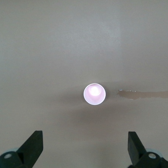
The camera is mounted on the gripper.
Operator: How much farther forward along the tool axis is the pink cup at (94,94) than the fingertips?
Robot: 41.3 cm.
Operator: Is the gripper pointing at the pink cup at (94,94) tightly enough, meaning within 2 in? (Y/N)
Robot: Y.
